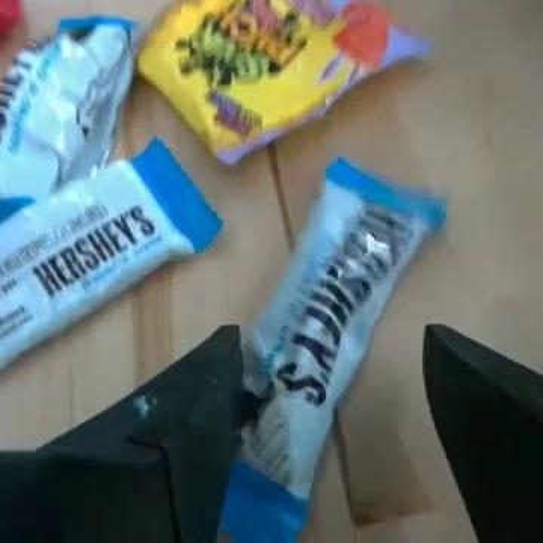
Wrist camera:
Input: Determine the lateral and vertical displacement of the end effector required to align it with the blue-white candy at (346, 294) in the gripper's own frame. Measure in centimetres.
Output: 0.0 to the left, 1.1 up
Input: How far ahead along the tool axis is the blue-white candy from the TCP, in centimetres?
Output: 0.7
